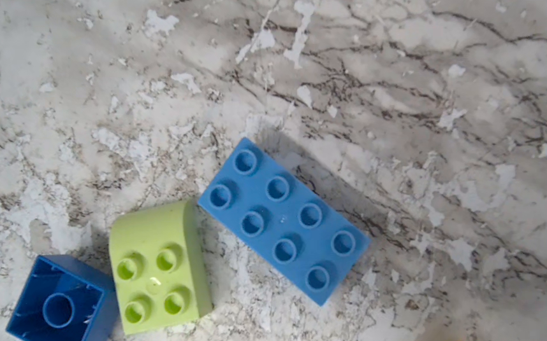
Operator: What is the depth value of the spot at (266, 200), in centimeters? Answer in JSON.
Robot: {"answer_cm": 17.0}
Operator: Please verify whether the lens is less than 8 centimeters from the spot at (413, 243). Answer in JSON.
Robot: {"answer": false}
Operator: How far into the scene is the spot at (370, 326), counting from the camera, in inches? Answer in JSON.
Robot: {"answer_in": 6.9}
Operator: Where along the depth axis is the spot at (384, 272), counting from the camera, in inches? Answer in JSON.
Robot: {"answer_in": 7.0}
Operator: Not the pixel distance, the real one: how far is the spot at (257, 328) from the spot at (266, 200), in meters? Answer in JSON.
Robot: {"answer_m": 0.055}
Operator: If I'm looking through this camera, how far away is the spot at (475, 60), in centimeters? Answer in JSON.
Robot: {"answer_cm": 18.7}
